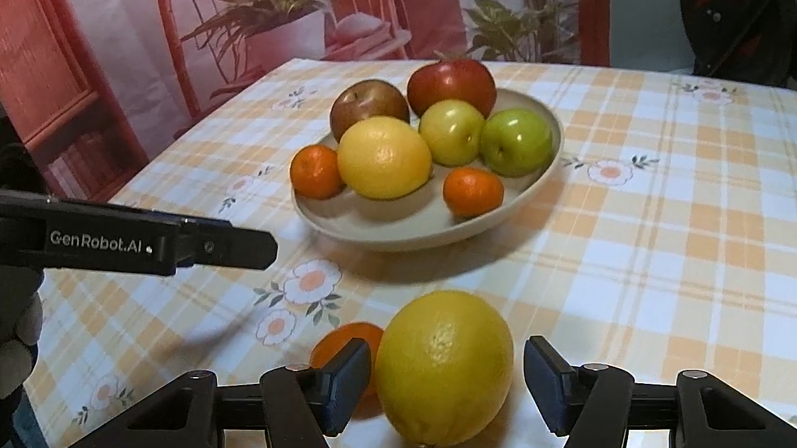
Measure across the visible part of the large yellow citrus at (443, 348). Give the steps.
Actual size ≈ 5.1 cm
Edges: (443, 290), (443, 445)
Size in pixels = 445 − 290 = 155 px
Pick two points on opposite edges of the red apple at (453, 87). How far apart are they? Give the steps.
Actual size ≈ 6.9 cm
Edges: (407, 87), (496, 88)
Size in pixels = √((496 − 407)² + (88 − 87)²) = 89 px
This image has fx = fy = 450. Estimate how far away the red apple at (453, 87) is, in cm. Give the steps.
Distance from the camera = focal length × actual size / size in pixels = 450 × 6.9 / 89 = 34.9 cm
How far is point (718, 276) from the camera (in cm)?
21.1
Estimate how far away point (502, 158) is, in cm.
28.5
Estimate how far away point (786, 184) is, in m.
0.247
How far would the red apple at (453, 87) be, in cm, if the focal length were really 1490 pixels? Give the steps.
Distance from the camera = focal length × actual size / size in pixels = 1490 × 6.9 / 89 = 115.5 cm
